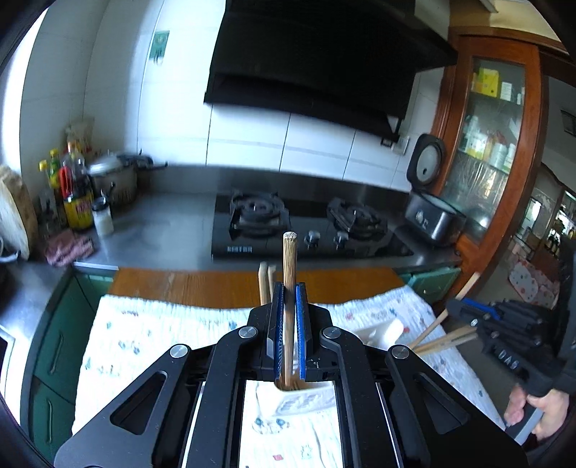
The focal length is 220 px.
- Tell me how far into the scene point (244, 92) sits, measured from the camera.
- 0.703m.
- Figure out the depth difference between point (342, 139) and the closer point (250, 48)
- 0.377m.
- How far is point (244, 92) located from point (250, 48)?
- 0.183m.
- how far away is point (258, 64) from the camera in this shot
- 0.626m.
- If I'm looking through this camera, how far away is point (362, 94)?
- 0.769m.
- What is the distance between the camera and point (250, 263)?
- 0.578m.
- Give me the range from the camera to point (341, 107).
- 0.822m.
